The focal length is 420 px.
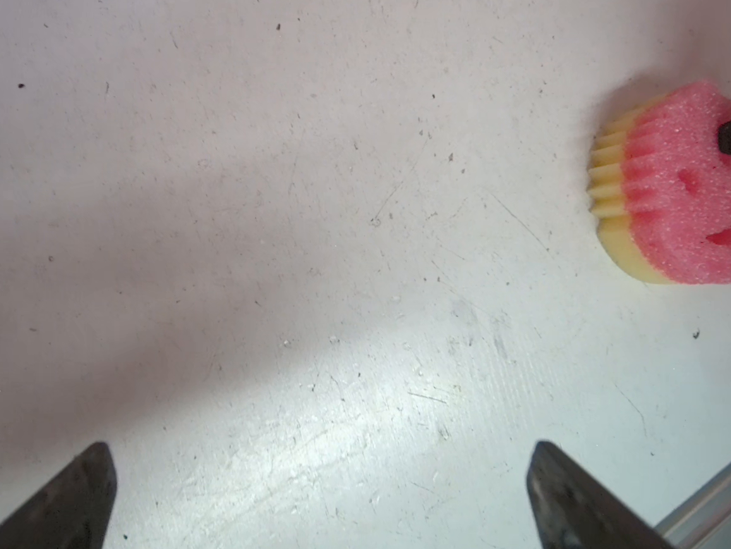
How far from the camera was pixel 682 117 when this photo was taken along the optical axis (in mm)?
241

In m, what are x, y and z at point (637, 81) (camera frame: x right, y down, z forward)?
(0.173, -0.118, 0.283)

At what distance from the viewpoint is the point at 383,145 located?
0.684ft

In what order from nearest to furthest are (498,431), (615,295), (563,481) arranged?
(563,481) < (498,431) < (615,295)

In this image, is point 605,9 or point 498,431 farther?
point 605,9

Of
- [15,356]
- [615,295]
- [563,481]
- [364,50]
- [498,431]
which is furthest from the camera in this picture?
[615,295]

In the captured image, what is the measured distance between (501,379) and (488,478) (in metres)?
0.04

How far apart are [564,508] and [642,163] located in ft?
0.69

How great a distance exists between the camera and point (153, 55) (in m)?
0.17

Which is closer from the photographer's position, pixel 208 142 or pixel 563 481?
pixel 563 481

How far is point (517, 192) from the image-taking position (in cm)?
24.2

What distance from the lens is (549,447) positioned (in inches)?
3.85

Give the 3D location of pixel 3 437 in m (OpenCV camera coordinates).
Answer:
(-0.130, 0.055, 0.145)

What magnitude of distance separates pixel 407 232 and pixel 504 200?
0.06m

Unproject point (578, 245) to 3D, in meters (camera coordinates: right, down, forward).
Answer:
(0.121, -0.017, 0.258)

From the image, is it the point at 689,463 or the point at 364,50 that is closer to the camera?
the point at 364,50

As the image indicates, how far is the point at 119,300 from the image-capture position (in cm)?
16.1

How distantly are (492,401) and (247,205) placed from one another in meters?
0.15

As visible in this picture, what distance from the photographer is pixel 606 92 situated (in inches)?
10.69

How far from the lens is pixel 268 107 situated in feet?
0.61

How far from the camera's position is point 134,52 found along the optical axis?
162mm

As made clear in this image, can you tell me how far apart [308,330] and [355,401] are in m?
0.04

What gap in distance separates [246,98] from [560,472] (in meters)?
0.17
